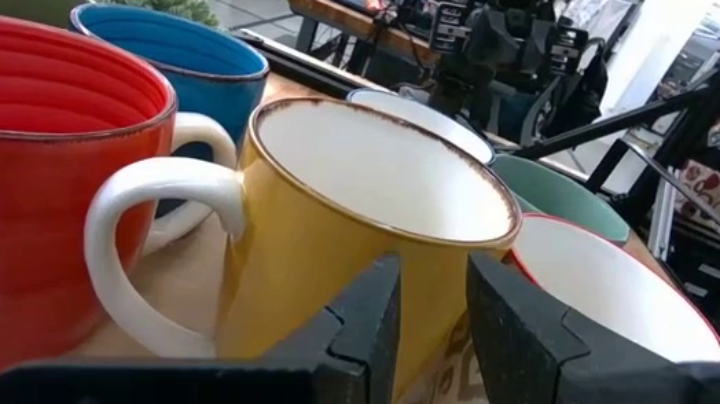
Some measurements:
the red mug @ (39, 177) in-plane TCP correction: left 4.1in and up 0.8in
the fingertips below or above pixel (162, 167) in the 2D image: below
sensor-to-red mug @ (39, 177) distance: 4.6in
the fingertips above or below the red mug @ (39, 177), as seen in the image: below
